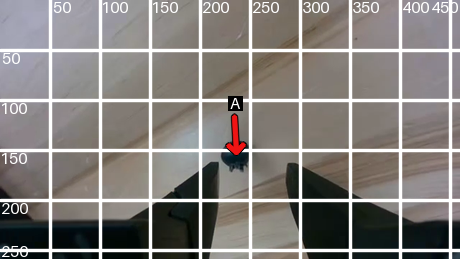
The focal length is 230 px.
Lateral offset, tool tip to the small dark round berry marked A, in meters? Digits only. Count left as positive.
0.008
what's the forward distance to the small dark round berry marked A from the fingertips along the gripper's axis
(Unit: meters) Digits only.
0.014
